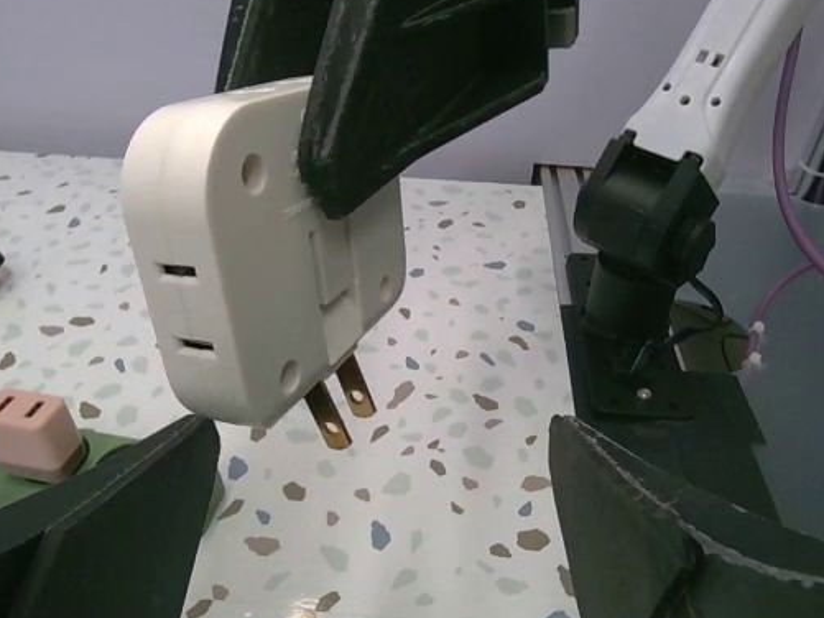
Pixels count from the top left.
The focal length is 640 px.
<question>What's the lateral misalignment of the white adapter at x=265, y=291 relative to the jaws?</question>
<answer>Left by 16 mm</answer>
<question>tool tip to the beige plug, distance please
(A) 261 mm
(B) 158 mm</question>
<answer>(A) 261 mm</answer>
